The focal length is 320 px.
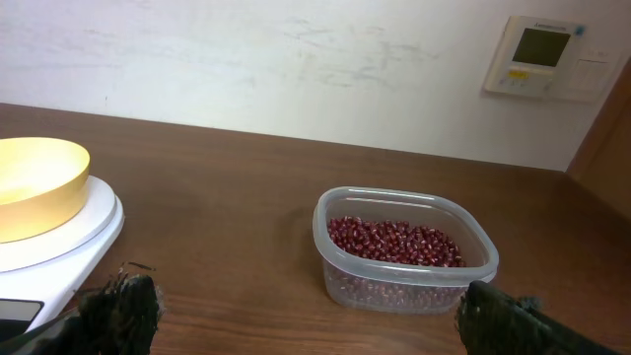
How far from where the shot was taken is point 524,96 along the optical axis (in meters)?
0.58

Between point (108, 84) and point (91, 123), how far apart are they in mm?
78

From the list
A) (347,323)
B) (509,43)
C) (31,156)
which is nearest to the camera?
(347,323)

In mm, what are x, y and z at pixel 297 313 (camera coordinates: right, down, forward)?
(-14, 122, 286)

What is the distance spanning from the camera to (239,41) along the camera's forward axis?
1.771 ft

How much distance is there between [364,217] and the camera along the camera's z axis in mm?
347

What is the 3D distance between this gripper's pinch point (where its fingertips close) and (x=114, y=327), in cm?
5.1

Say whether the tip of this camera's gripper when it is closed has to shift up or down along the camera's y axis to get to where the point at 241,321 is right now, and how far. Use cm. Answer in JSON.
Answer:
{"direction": "down", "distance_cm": 8.8}

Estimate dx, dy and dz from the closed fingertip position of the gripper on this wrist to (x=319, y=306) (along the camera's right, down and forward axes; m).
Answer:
(0.007, 0.085, 0.200)

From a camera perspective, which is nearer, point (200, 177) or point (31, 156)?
point (31, 156)

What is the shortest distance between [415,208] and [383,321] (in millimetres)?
122

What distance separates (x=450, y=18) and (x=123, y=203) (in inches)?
21.97

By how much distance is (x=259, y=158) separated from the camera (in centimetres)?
53.4

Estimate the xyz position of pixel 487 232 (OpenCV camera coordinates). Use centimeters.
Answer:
(23.9, 7.6, 43.6)

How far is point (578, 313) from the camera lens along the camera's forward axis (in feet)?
1.08

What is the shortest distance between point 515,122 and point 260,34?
502 millimetres

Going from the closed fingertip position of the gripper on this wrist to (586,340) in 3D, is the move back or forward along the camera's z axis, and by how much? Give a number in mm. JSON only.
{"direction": "back", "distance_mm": 34}

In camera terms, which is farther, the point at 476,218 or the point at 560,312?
the point at 476,218

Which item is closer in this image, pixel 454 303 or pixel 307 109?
pixel 454 303

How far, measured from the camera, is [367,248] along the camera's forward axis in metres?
0.30

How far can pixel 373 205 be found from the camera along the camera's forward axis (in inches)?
13.56

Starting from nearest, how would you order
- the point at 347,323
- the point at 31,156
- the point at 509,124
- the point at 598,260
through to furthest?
the point at 347,323 → the point at 31,156 → the point at 598,260 → the point at 509,124

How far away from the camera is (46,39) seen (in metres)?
0.54

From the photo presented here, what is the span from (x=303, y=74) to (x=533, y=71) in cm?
40.7

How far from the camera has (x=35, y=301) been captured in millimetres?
239

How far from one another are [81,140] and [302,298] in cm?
44.9

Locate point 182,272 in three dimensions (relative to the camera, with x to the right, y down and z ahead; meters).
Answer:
(-0.125, 0.092, 0.307)
